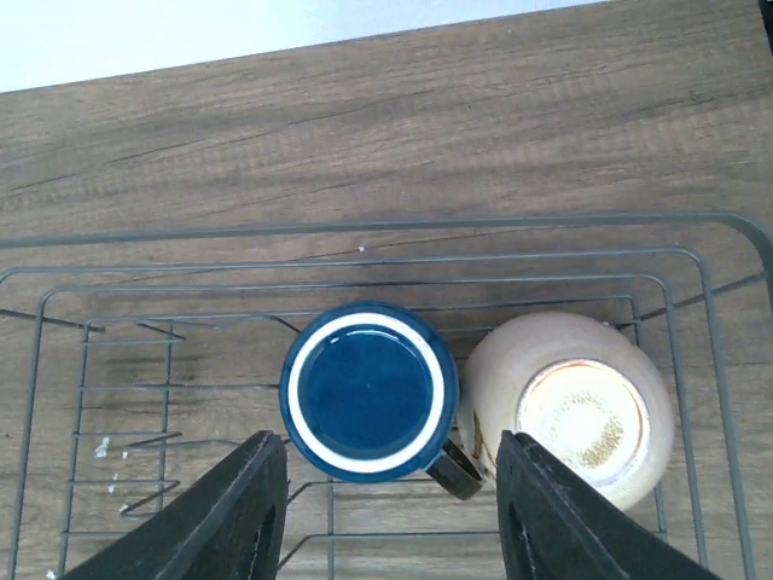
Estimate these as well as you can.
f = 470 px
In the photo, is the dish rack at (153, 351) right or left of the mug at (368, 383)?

left

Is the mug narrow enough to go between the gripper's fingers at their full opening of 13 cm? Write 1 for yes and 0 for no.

1

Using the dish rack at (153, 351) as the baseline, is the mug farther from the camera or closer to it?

closer

